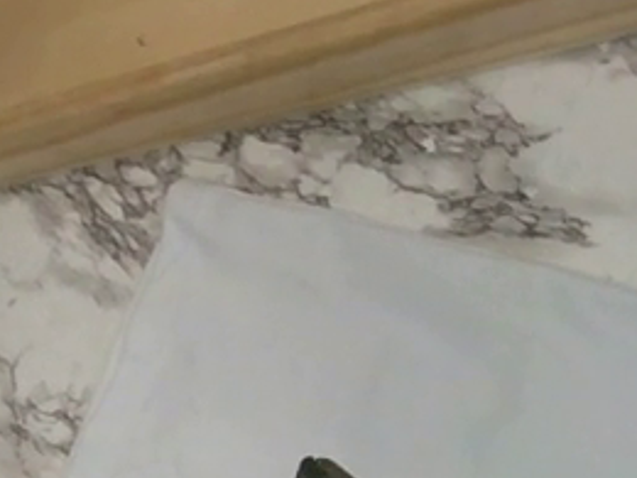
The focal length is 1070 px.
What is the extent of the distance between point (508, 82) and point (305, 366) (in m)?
0.162

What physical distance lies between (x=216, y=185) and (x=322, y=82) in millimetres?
74

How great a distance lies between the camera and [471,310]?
0.485 meters

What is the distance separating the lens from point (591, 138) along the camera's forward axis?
50.0cm

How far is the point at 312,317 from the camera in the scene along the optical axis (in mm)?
510

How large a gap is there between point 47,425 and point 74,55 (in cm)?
22.6

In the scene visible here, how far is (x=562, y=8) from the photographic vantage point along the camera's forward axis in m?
0.492

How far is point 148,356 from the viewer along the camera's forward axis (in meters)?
0.535

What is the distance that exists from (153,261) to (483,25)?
0.646ft

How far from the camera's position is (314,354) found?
1.649 feet

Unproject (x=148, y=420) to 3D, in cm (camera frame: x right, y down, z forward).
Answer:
(-8.5, 9.0, 52.0)

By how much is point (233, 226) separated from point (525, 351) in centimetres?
15.7

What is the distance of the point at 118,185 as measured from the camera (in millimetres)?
587

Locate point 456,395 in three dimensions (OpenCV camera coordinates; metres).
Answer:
(0.058, 0.068, 0.471)

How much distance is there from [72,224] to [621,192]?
284 millimetres

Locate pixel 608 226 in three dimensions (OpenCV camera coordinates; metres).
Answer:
(0.120, -0.004, 0.480)

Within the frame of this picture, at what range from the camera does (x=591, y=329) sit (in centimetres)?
46.3

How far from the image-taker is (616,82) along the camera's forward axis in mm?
506
